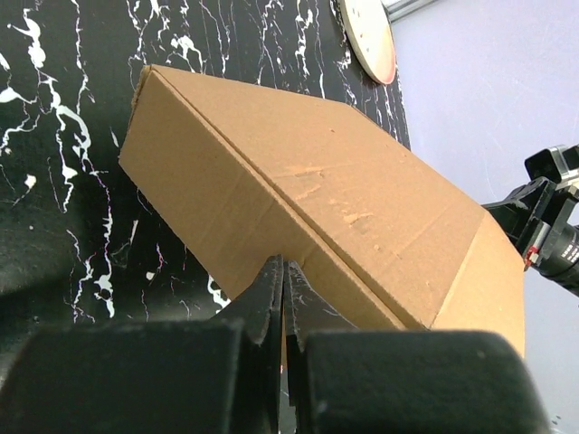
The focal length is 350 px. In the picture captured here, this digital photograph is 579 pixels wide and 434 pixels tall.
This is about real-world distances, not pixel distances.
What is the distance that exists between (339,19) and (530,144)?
0.438 metres

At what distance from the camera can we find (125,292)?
22.6 cm

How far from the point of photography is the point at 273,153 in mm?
174

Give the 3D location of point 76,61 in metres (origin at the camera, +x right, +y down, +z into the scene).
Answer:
(-0.137, -0.101, 0.222)

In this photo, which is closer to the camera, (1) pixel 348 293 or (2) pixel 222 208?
(1) pixel 348 293

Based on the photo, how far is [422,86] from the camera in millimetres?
796

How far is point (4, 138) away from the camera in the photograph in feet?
0.612

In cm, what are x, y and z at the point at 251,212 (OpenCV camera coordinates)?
(-1.8, -0.3, 15.7)

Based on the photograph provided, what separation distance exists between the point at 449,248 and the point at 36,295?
231mm

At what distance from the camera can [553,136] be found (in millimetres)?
653

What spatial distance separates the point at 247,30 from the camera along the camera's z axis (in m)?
0.366

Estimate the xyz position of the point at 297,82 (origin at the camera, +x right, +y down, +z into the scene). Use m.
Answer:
(0.008, -0.168, 0.429)

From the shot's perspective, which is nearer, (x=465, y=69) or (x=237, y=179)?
(x=237, y=179)

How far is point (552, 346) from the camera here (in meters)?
0.658

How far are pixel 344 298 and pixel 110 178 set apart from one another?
6.93 inches

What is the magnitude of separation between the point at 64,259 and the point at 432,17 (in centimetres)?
87.5

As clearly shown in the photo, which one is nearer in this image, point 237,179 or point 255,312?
point 255,312

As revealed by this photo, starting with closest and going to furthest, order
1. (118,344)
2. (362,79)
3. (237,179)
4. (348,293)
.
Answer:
(118,344) < (348,293) < (237,179) < (362,79)

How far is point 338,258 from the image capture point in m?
0.140

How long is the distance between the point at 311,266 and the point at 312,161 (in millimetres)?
71

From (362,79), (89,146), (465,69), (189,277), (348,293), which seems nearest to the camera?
(348,293)

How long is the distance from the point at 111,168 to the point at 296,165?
0.434 ft

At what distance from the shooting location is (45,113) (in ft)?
0.669
